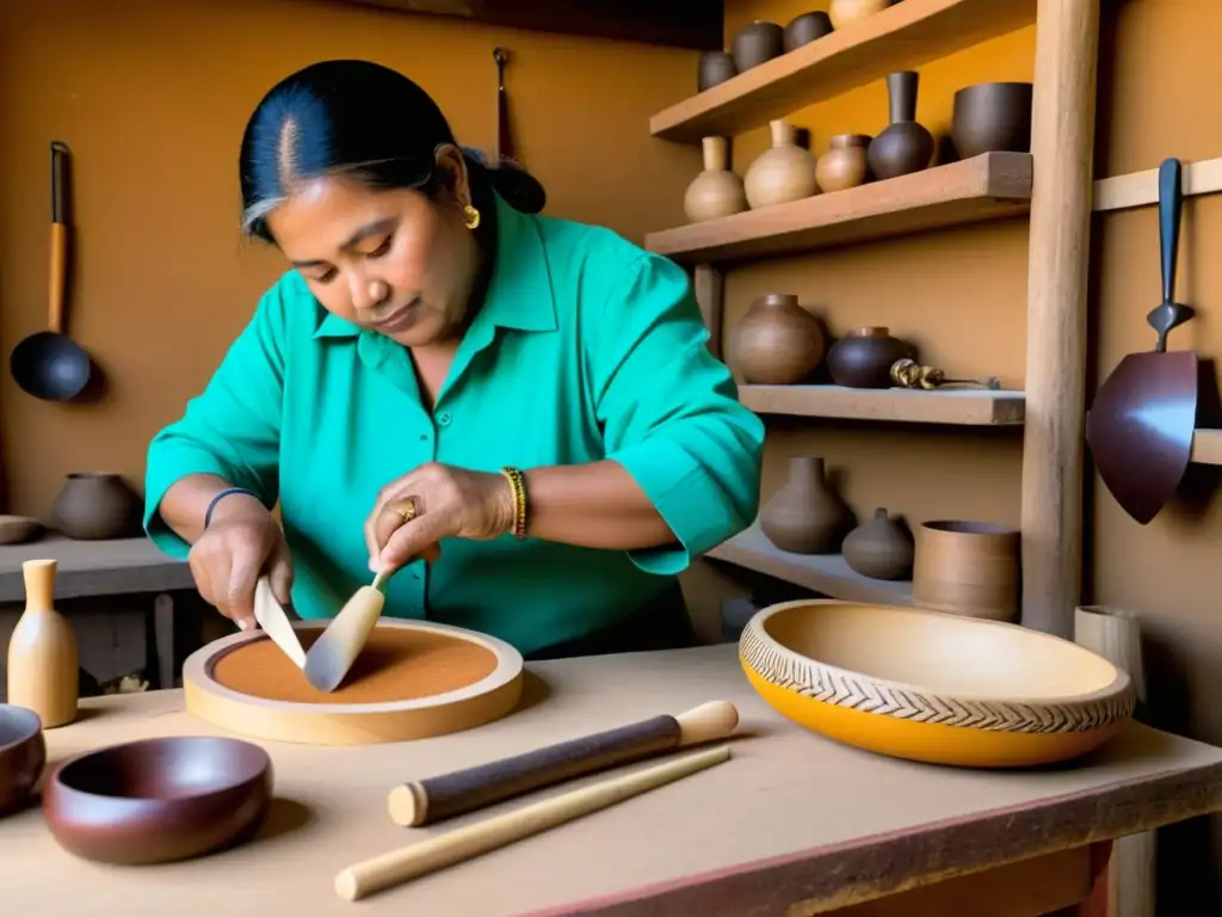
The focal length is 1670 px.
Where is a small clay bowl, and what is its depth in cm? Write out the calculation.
Location: (158, 800)
Edges: (43, 812), (270, 782)
Size in the image = sqrt((270 - 43)^2 + (812 - 782)^2) = 229 px
Physical size ≈ 17.5 cm
Distance from the camera = focal length * physical size / size in the image = 1670 * 17.5 / 229 = 127.6 cm
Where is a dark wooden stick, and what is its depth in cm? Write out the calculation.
Location: (555, 764)
Edges: (392, 811), (735, 713)
Size in the image = sqrt((735 - 392)^2 + (811 - 713)^2) = 357 px
Physical size ≈ 30.2 cm
Distance from the camera = focal length * physical size / size in the image = 1670 * 30.2 / 357 = 141.3 cm
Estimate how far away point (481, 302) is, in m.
2.031
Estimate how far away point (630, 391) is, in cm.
195.7
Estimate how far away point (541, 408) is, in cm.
201.8
